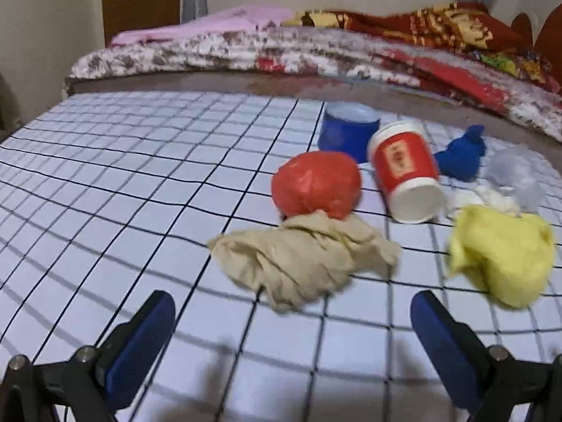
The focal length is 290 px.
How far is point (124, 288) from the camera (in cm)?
17.8
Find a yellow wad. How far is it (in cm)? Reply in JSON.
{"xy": [504, 252], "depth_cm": 15.8}
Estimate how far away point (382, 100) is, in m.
0.51
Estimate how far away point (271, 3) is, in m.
1.58
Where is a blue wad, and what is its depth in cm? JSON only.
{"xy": [462, 156], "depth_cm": 30.2}
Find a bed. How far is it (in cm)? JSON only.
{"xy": [346, 51], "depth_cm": 49.8}
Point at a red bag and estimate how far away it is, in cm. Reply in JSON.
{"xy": [318, 184], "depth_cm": 20.1}
